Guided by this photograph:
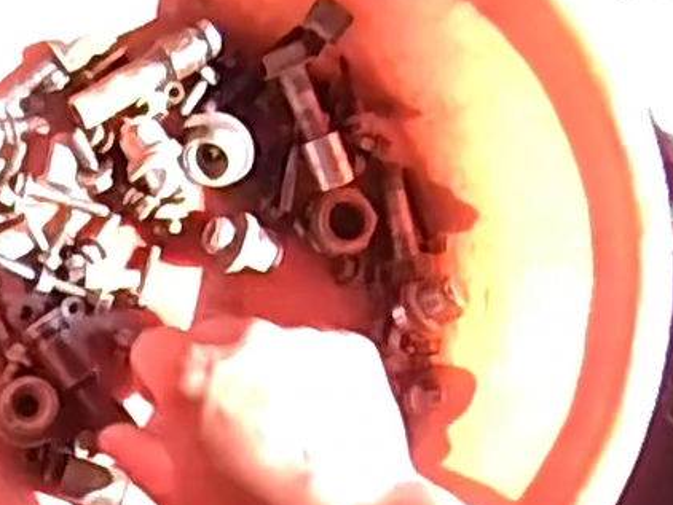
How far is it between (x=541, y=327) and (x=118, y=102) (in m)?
0.22

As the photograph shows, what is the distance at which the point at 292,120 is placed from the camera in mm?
498

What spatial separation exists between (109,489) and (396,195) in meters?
0.20

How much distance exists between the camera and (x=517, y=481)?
0.45m

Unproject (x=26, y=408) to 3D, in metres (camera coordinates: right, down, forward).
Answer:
(-0.145, 0.073, 0.459)

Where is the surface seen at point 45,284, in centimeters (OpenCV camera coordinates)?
(-13.7, 1.5, 46.5)

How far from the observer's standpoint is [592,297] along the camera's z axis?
0.46m

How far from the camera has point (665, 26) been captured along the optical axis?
1.711 ft

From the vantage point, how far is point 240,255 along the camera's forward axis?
1.588 ft

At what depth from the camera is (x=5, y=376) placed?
456mm

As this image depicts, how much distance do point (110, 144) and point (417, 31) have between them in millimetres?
153

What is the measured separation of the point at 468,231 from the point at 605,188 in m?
0.09

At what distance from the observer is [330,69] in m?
0.51

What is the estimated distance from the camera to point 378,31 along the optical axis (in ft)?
1.65

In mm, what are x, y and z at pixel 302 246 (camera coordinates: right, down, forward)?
(-18, -3, 508)

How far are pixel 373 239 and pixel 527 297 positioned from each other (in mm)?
81

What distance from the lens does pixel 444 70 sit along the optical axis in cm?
49.7

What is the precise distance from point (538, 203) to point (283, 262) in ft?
0.40
